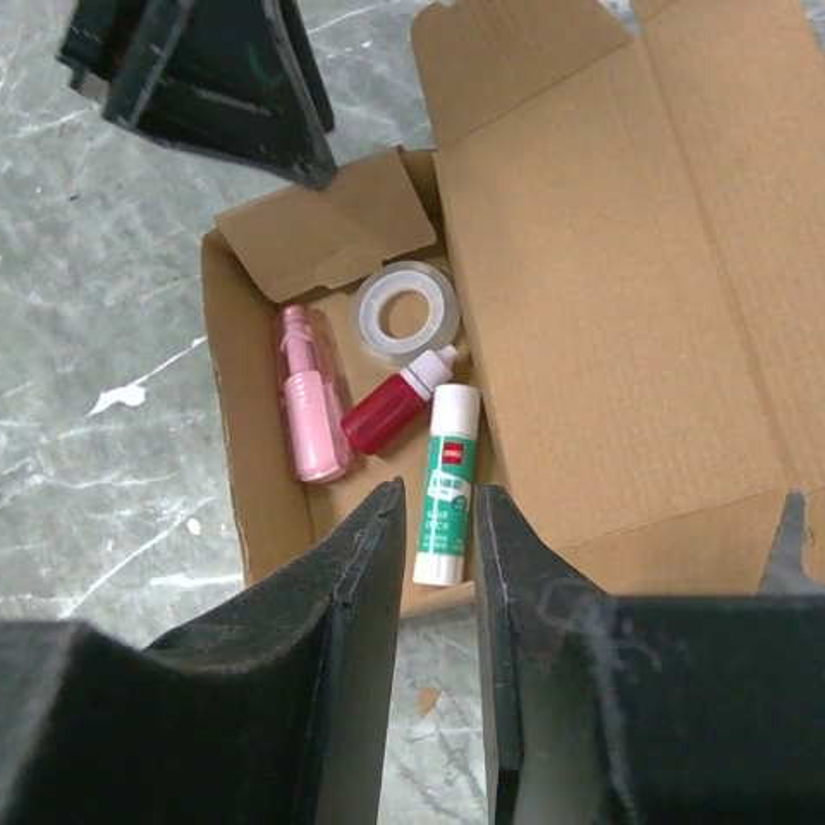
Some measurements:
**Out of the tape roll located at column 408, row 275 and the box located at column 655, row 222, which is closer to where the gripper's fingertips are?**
box

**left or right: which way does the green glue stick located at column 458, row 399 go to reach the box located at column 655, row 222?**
right

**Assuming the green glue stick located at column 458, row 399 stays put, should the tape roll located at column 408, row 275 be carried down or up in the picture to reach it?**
down

